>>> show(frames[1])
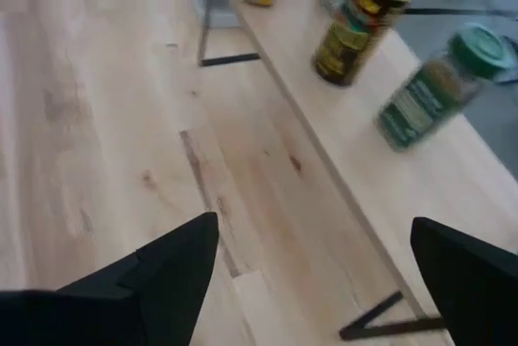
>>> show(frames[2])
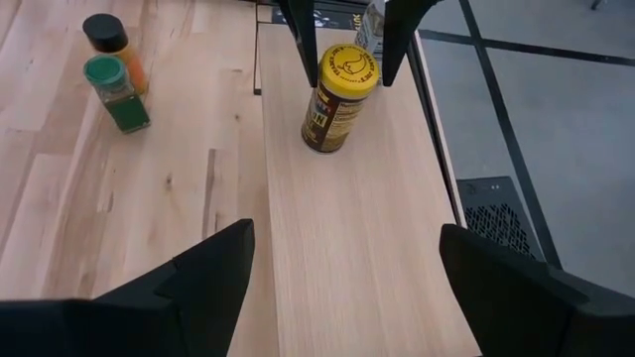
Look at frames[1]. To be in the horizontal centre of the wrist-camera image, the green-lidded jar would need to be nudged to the left.
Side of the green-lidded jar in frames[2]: left.
